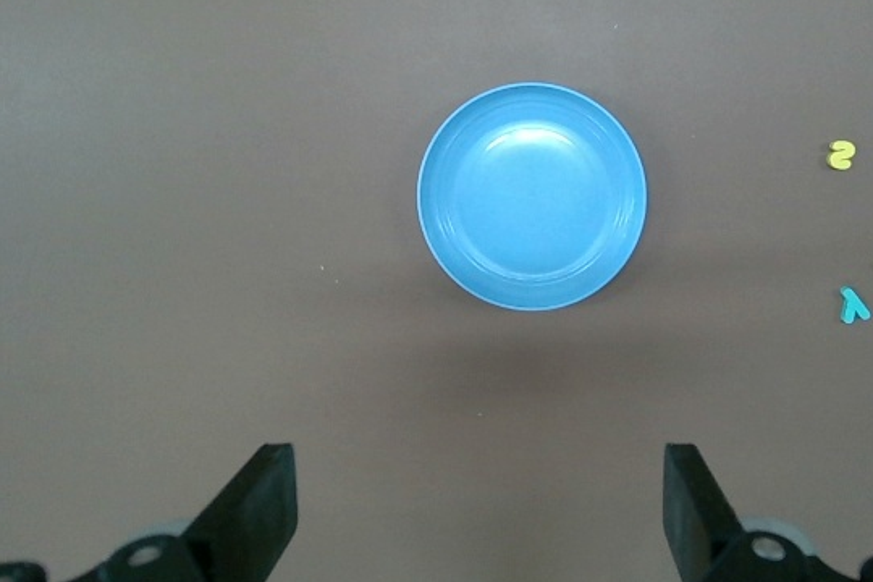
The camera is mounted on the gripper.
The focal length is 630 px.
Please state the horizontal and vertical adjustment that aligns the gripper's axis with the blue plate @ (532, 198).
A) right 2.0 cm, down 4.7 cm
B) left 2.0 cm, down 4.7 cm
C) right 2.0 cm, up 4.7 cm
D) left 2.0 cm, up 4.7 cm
C

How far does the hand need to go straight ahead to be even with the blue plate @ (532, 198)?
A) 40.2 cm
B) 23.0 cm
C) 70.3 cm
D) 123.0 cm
A

